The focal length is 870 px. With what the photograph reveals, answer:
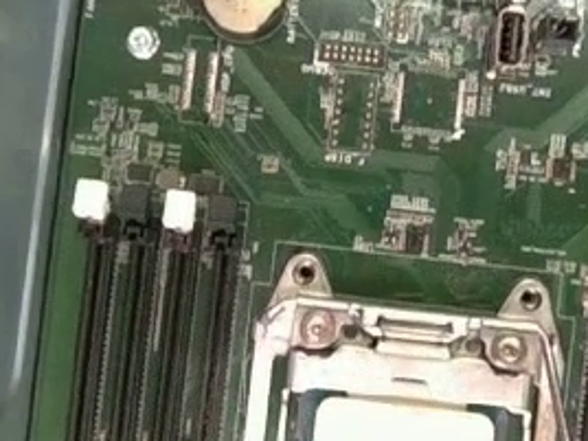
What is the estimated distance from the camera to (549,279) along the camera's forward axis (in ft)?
0.696

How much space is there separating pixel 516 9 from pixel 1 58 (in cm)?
11.4

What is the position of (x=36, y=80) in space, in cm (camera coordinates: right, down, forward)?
(-5.9, -3.2, 20.3)

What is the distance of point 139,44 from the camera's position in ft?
0.708

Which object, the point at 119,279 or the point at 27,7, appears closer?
the point at 27,7

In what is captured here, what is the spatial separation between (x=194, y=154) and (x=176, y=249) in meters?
0.024

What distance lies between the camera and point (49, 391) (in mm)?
217

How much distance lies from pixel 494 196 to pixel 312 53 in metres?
0.057

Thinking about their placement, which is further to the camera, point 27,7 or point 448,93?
point 448,93

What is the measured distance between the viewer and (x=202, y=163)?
8.54 inches

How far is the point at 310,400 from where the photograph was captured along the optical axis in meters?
0.211

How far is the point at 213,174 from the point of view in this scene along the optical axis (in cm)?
21.7

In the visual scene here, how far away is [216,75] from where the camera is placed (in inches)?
8.52

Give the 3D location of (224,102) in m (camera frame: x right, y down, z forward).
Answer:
(-0.017, -0.029, 0.216)

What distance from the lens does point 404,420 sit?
0.205 meters

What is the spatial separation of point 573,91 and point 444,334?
0.068 metres

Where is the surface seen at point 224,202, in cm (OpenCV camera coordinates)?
(-1.5, -0.4, 19.8)

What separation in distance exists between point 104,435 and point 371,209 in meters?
0.085

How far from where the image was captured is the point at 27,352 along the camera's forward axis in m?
0.214

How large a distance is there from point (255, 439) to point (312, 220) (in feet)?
0.180
